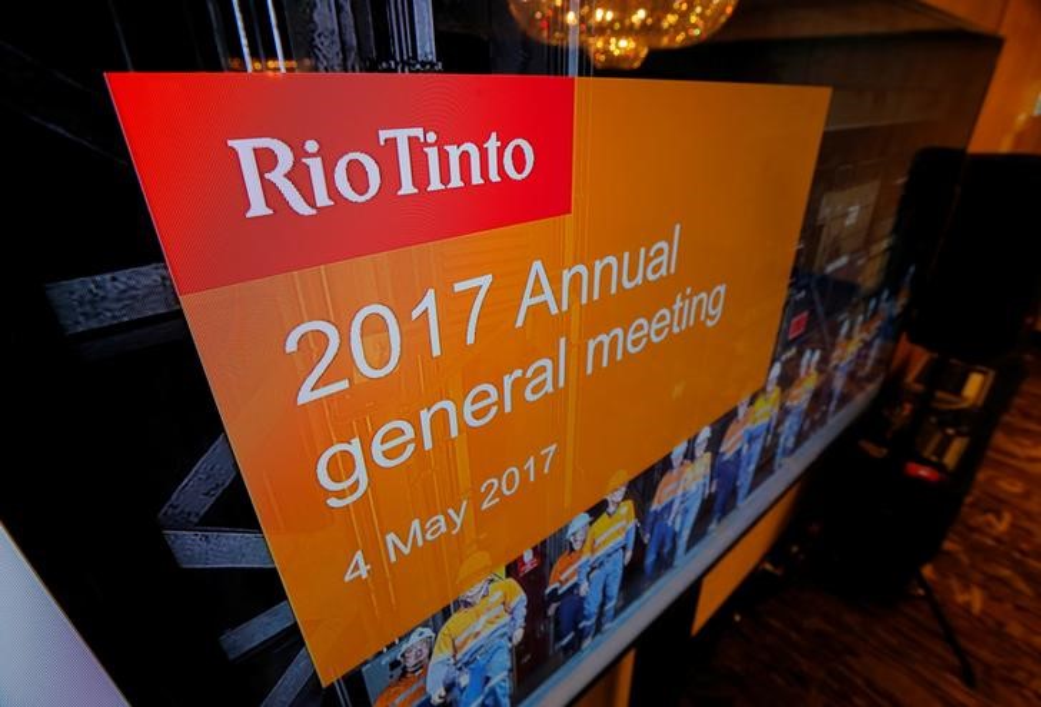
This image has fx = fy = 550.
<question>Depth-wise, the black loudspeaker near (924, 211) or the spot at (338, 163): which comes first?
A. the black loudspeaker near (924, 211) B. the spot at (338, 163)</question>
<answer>B</answer>
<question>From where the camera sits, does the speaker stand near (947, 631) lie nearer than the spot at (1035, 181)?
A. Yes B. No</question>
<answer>B</answer>
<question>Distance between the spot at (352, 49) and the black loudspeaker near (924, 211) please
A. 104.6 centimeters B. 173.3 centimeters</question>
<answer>B</answer>
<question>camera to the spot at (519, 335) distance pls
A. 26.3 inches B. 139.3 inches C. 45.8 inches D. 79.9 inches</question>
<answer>A</answer>
